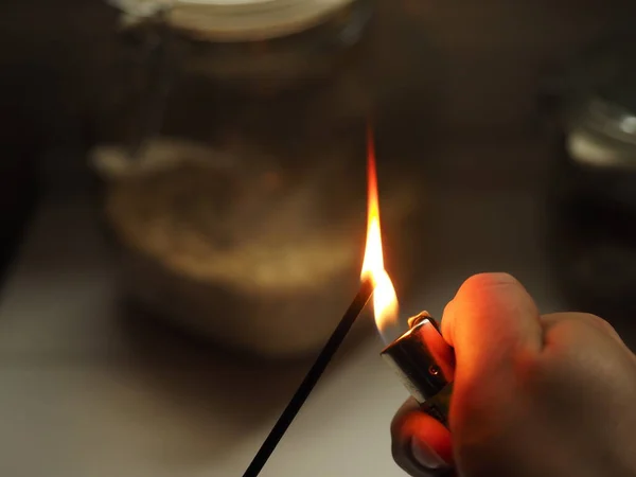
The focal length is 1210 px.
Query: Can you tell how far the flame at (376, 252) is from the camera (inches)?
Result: around 12.6 in
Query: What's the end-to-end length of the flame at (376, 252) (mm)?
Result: around 56 mm
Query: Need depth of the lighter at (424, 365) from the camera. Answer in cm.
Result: around 31.0 cm
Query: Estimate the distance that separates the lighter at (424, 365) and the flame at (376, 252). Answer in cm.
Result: around 3.3 cm
